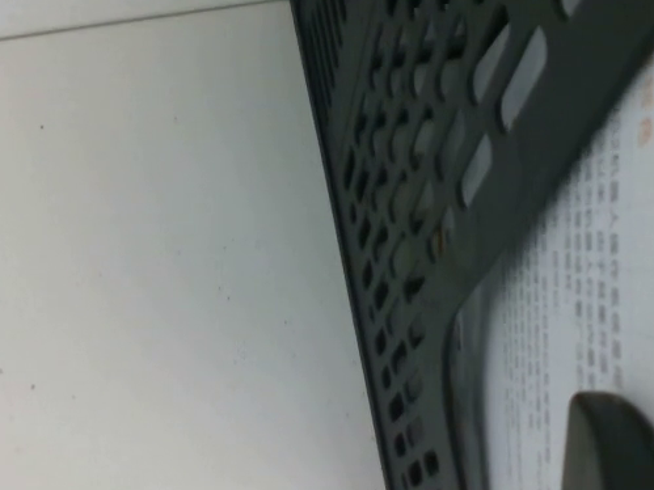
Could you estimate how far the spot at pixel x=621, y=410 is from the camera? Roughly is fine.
0.10 metres
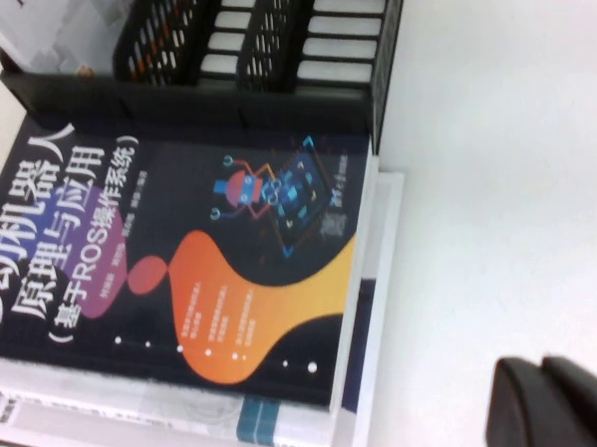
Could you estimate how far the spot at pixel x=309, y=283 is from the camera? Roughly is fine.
0.35 metres
